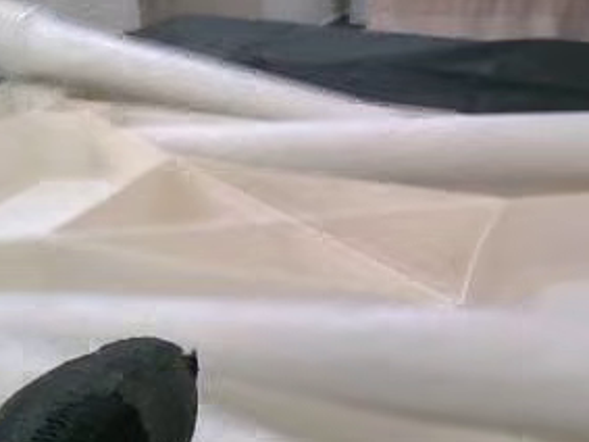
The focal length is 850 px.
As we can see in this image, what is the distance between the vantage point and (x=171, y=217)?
35.8 cm

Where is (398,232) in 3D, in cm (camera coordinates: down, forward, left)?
(0.5, 34.6, -4.4)

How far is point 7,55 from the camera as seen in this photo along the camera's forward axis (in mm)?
511

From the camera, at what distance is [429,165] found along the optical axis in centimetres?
37.9

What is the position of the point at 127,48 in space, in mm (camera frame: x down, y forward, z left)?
(-97, 500, 93)

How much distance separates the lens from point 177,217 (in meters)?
0.358

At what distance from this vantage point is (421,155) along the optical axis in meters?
0.382

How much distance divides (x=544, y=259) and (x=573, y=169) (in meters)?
0.050

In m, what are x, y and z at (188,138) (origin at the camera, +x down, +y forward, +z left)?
(-0.040, 0.429, 0.051)

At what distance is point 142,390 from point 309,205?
0.285 meters

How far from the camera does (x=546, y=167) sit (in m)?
0.362

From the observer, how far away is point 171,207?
1.201 ft

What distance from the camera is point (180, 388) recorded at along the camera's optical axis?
9.6 centimetres

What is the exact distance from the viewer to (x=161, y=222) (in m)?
0.352
